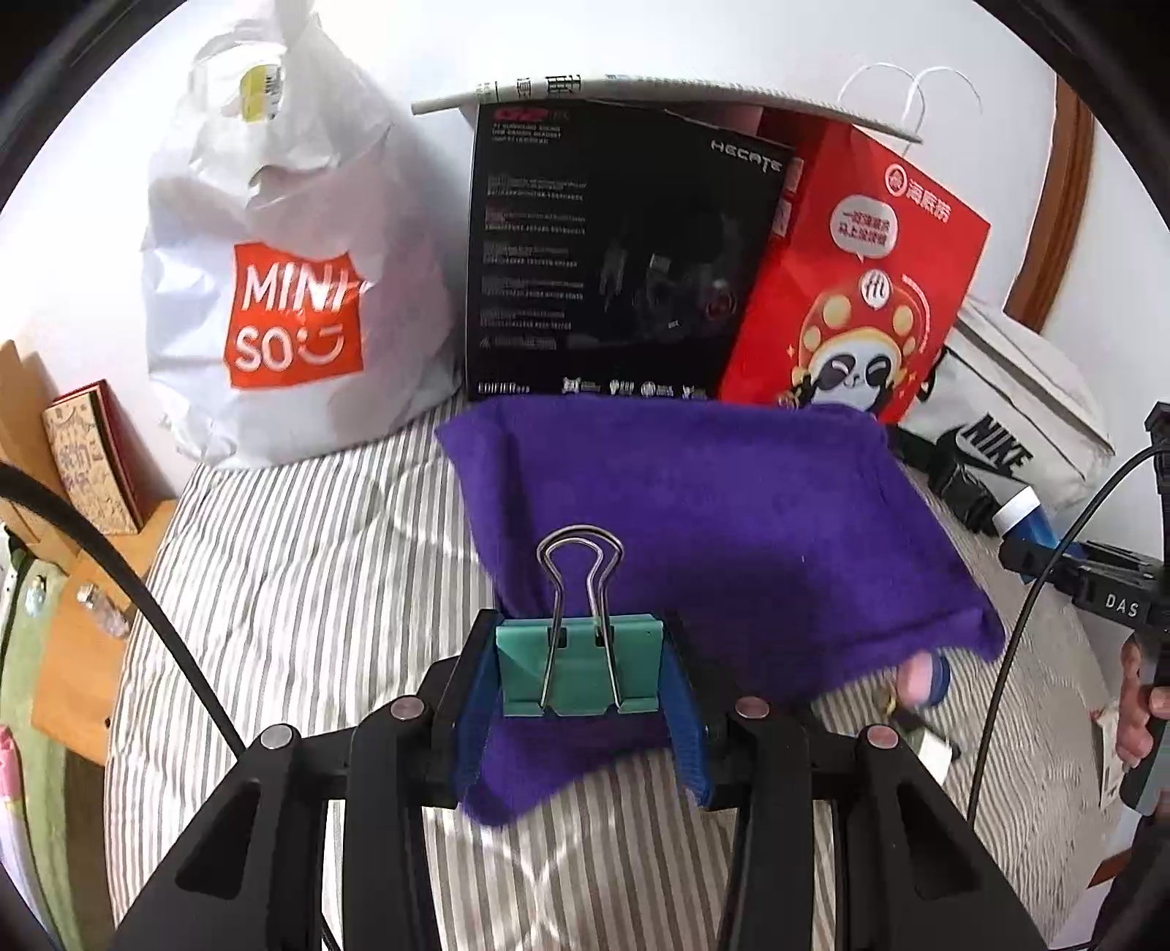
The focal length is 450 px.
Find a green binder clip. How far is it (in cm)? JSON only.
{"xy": [599, 662], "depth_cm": 10.6}
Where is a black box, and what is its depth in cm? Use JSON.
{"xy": [619, 226], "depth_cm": 24.9}
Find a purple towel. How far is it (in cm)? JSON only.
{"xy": [786, 536], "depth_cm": 28.2}
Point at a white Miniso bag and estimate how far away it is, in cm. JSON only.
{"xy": [302, 322], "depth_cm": 18.5}
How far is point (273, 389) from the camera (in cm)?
20.9
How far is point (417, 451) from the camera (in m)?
0.299
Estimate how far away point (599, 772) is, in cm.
17.8
